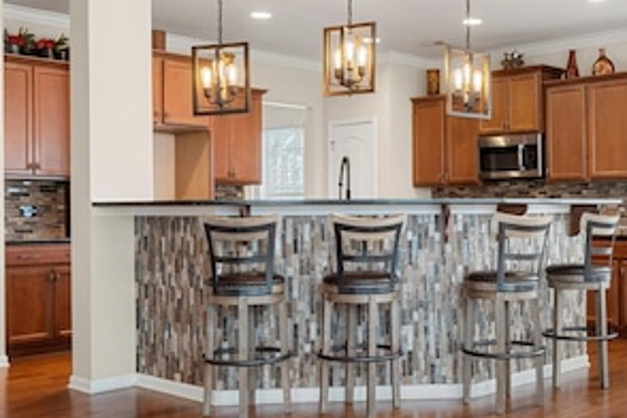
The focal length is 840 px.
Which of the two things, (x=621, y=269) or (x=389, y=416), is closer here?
(x=389, y=416)

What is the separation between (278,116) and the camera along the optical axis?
31.9 feet

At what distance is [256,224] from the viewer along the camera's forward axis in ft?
14.5

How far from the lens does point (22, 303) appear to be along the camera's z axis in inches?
264

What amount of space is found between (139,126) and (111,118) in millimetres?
201

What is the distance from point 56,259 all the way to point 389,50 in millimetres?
3848

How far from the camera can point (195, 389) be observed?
507 centimetres

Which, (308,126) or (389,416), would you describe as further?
(308,126)

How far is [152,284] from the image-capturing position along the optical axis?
215 inches

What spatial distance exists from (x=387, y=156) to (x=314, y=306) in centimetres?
435

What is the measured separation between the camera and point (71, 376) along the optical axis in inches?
224

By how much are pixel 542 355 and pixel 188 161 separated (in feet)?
13.8

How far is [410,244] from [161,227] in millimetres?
1571

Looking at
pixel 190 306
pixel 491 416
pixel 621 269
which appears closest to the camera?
pixel 491 416

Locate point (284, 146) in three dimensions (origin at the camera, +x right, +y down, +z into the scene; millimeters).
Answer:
(-299, -714, 9779)

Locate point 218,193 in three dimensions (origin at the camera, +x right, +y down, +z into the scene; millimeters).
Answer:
(-852, -148, 8124)

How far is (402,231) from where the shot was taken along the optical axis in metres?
4.55

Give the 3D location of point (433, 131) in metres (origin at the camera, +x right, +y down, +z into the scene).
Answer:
(1.28, -0.83, 8.87)

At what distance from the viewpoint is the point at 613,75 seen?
7182 mm

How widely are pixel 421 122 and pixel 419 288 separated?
176 inches

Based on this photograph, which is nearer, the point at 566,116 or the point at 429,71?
the point at 566,116

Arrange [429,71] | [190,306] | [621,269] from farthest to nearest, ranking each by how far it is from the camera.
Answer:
[429,71] → [621,269] → [190,306]

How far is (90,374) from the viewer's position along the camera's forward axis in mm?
5410
